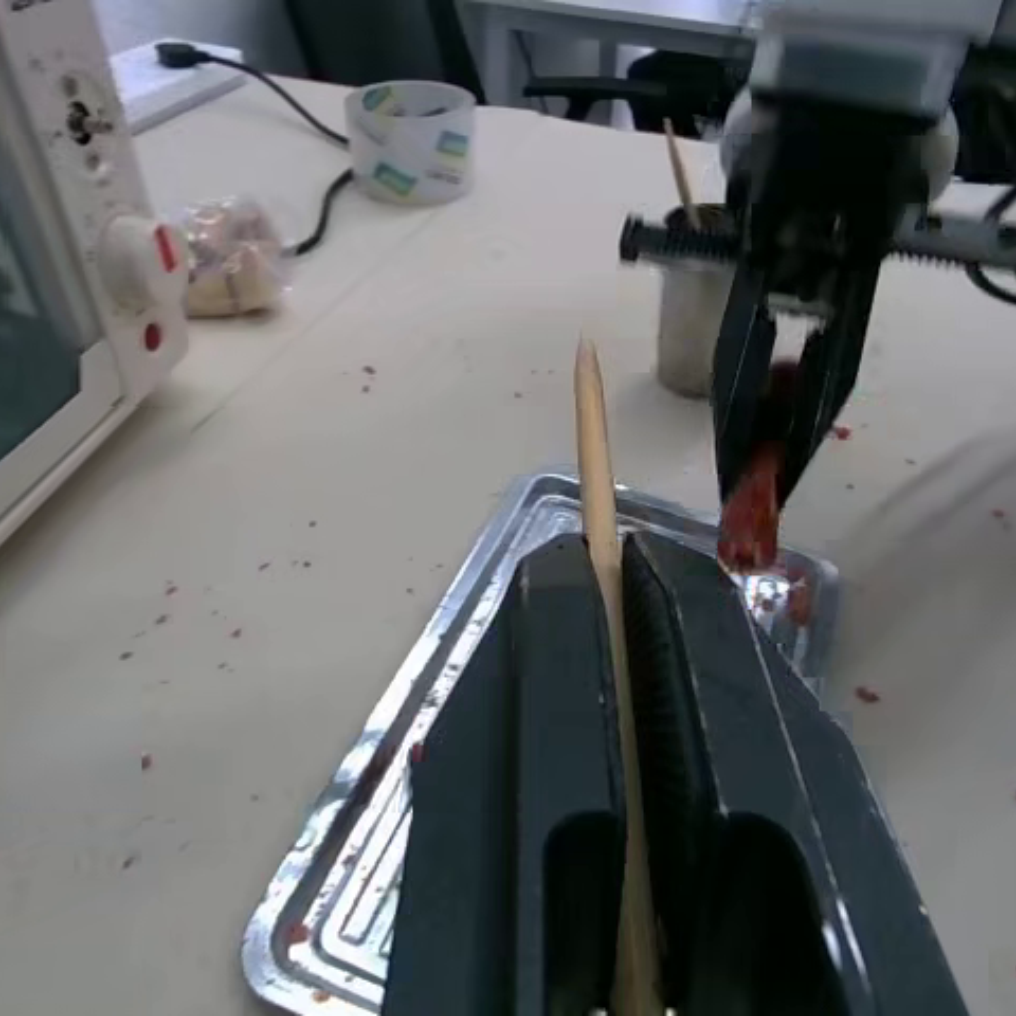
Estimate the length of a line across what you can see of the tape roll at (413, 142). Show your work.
Physical size ≈ 8.6 cm
Endpoints: (352, 142), (470, 142)
Size in the image = 470 - 352 = 118 px
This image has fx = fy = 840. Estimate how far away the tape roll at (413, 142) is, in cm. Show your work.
Distance from the camera = focal length * physical size / size in the image = 840 * 8.6 / 118 = 61.2 cm
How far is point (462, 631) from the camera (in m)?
0.306
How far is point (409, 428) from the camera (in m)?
0.405
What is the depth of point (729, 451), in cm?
24.8
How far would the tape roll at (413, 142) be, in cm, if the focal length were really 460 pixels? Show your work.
Distance from the camera = focal length * physical size / size in the image = 460 * 8.6 / 118 = 33.5 cm
